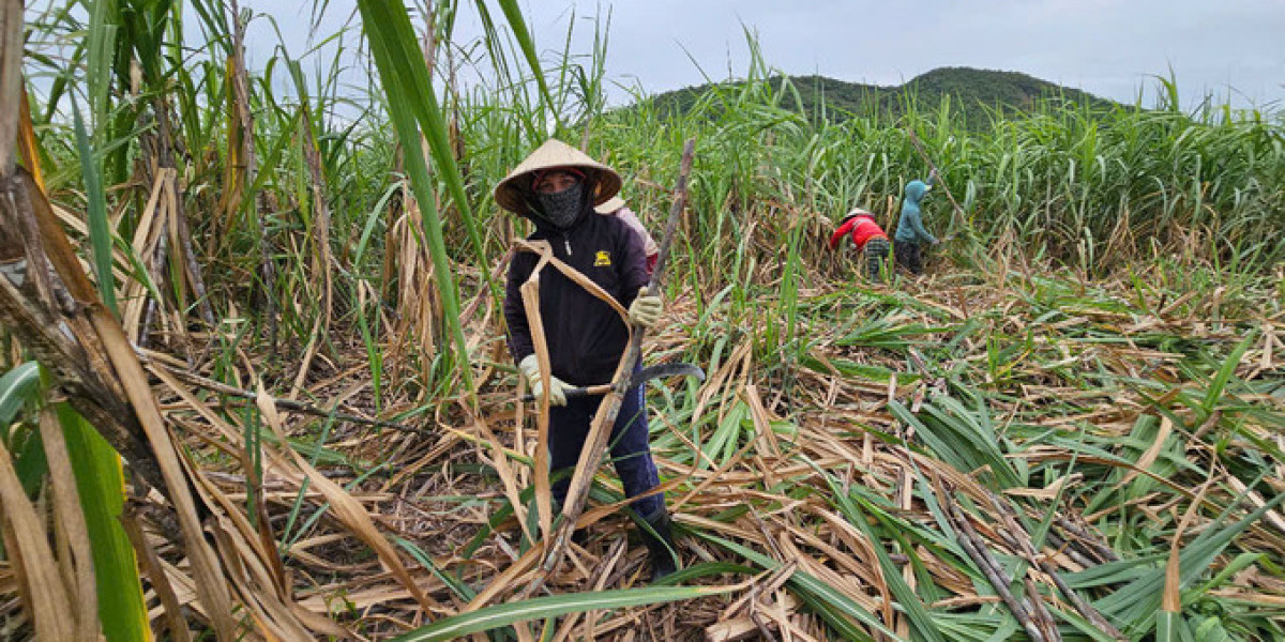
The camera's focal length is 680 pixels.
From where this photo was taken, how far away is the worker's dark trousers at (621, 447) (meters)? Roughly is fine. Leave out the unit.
2.6
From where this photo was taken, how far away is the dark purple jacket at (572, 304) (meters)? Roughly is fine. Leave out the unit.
2.6
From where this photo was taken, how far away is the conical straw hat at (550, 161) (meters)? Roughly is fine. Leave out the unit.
2.5
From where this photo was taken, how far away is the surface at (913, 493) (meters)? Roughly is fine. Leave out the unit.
2.7
